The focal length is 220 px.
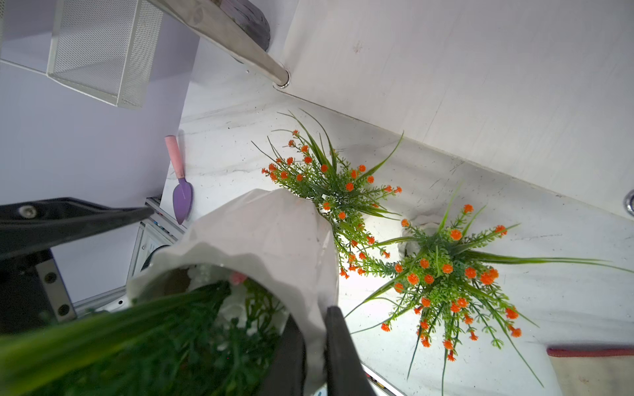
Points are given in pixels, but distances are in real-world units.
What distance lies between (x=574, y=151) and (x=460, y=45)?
0.555ft

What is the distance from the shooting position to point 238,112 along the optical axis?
0.511m

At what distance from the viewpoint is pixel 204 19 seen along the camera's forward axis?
243mm

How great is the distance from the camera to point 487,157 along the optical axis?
0.891 feet

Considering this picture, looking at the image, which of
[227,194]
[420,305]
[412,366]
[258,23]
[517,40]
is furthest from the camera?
[227,194]

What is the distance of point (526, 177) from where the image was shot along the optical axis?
0.845 feet

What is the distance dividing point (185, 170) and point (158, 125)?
0.409 feet

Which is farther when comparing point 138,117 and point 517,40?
point 138,117

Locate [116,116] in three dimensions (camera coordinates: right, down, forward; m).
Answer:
(-0.447, -0.164, 0.502)

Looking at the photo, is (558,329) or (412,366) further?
(412,366)

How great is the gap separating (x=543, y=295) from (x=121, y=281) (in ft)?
3.189

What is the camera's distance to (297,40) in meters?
0.374

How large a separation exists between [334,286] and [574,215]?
37.6 cm

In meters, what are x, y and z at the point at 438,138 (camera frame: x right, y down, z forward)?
(0.165, -0.068, 0.292)

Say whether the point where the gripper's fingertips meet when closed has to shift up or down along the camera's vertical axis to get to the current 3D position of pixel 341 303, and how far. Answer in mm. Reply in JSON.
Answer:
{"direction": "down", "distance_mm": 141}

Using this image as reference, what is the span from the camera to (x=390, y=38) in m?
0.314

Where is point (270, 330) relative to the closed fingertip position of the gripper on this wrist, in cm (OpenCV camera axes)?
(-1.9, 0.4, 0.1)

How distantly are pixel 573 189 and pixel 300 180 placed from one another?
0.986 ft

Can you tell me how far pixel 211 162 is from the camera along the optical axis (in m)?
0.549

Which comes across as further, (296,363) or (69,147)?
(69,147)

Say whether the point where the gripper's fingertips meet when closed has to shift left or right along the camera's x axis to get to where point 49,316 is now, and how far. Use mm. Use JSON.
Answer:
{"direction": "left", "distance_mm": 157}

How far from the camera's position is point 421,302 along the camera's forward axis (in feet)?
0.727

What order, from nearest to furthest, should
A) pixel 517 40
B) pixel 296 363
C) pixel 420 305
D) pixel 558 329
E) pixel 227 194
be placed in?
pixel 296 363, pixel 420 305, pixel 517 40, pixel 558 329, pixel 227 194

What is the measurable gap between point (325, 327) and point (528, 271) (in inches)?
14.72

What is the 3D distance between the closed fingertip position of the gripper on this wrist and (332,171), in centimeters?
19.7

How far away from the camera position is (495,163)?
26.8cm

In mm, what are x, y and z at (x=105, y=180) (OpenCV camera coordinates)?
(-507, -30, 542)
